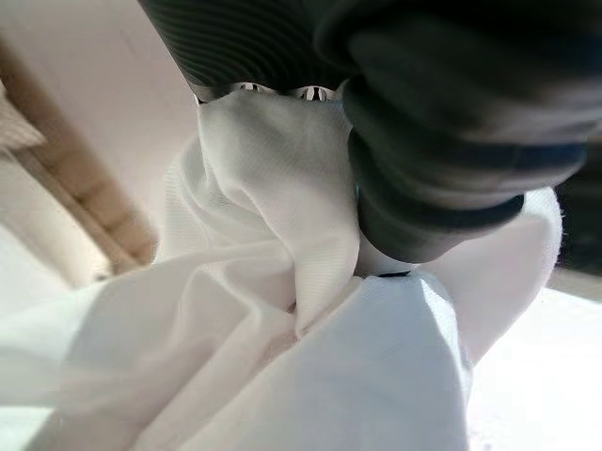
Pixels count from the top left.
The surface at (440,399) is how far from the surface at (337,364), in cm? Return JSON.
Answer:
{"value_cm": 4.0}
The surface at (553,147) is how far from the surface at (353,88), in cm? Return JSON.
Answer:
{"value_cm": 4.0}
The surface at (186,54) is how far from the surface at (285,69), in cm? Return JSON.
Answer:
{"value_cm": 3.0}
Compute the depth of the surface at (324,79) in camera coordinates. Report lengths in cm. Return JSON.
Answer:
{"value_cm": 7.9}
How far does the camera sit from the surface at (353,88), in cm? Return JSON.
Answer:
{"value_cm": 6.2}
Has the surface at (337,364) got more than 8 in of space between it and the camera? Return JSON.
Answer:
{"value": false}
